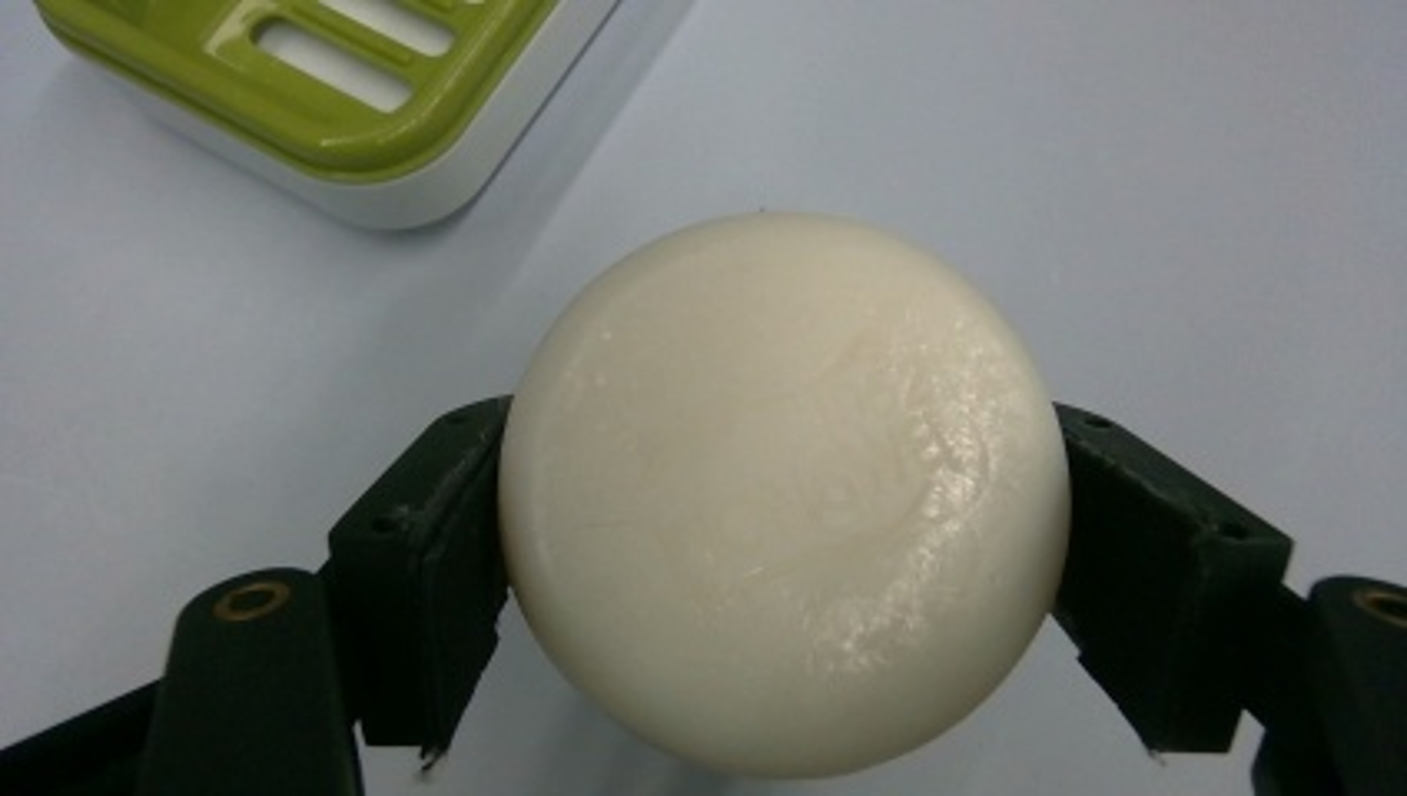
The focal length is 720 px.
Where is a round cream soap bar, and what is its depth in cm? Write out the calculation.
Pixel: (784, 485)
Opposite edges: (502, 494), (1066, 494)
Size in pixels = 1066 − 502 = 564 px
Actual size ≈ 6.0 cm
Distance from the camera = focal length × actual size / size in pixels = 720 × 6.0 / 564 = 7.7 cm
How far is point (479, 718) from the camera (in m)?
0.143
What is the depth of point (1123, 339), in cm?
17.2
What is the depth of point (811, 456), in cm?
7.3
